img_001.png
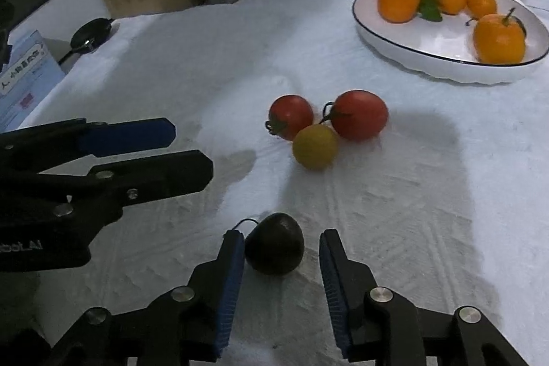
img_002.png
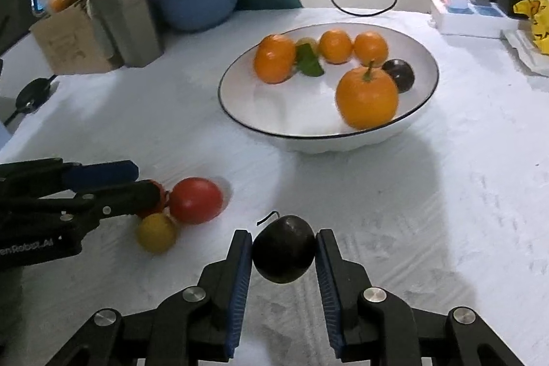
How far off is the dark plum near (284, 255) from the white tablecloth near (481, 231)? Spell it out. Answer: eleven centimetres
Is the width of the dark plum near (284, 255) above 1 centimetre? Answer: yep
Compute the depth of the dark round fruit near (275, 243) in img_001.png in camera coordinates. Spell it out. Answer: eleven centimetres
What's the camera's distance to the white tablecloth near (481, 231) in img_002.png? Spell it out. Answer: fourteen centimetres
